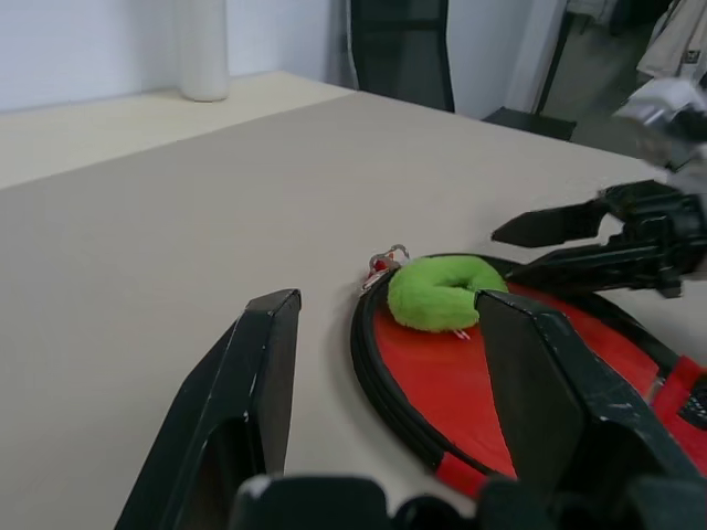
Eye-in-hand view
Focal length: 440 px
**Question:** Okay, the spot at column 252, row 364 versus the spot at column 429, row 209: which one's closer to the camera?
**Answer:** The spot at column 252, row 364 is closer.

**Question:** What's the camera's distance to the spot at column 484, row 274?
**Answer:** Roughly 10.2 inches.

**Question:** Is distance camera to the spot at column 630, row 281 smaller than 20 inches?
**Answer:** yes

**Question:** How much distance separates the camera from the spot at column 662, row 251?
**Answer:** 9.2 inches from the camera.

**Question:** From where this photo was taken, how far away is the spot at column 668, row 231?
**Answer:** I'd estimate 9.2 inches.

